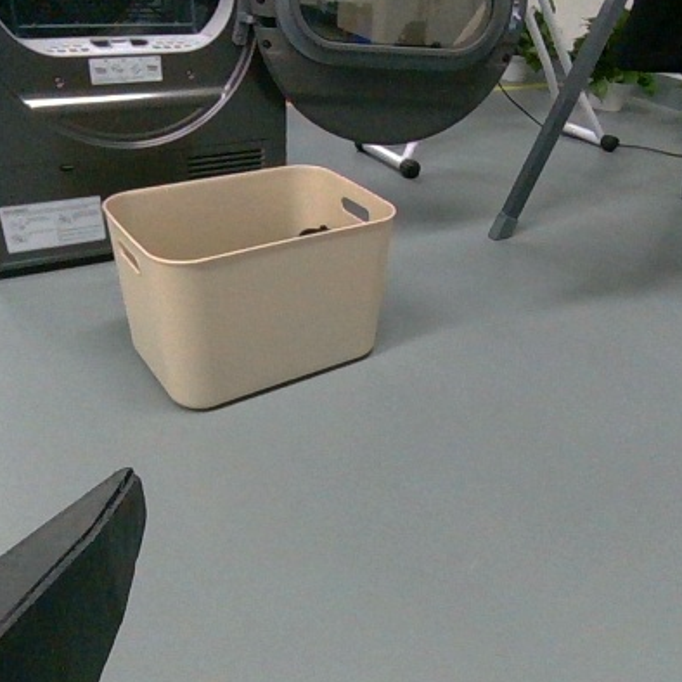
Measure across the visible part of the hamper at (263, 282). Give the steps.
Actual span: about 37.8 cm
Endpoints: (126, 308), (387, 260)
Span in pixels = sqrt((387 - 126)^2 + (308 - 260)^2) = 265 px
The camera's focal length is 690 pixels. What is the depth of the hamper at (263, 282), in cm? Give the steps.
Distance from the camera = focal length * actual span / span in pixels = 690 * 37.8 / 265 = 98.4 cm
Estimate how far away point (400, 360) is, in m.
1.120
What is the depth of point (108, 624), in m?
0.090
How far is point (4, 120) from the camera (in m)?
1.113
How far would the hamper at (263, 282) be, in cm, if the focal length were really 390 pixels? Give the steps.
Distance from the camera = focal length * actual span / span in pixels = 390 * 37.8 / 265 = 55.6 cm
